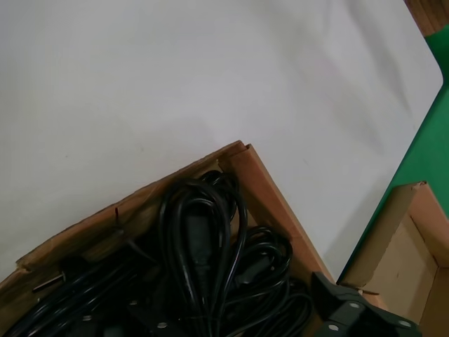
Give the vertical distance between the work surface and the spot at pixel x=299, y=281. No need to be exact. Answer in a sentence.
The spot at pixel x=299, y=281 is 0.02 m above the work surface.
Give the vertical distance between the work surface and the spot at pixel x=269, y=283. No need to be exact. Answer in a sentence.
Relative to the work surface, the height of the spot at pixel x=269, y=283 is 0.04 m.
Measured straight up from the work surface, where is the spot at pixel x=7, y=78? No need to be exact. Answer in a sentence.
The spot at pixel x=7, y=78 is 0.00 m above the work surface.
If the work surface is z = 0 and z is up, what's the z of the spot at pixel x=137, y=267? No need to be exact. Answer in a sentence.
Measured up from the work surface, the spot at pixel x=137, y=267 is at 0.03 m.
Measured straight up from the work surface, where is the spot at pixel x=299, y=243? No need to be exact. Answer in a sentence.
The spot at pixel x=299, y=243 is 0.05 m above the work surface.
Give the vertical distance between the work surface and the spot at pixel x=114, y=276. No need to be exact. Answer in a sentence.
The spot at pixel x=114, y=276 is 0.04 m above the work surface.
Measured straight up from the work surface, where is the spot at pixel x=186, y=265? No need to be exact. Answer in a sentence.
Relative to the work surface, the height of the spot at pixel x=186, y=265 is 0.06 m.
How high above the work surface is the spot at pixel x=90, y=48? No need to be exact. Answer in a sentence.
The spot at pixel x=90, y=48 is 0.00 m above the work surface.
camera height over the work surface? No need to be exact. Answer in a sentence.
The camera is 0.23 m above the work surface.
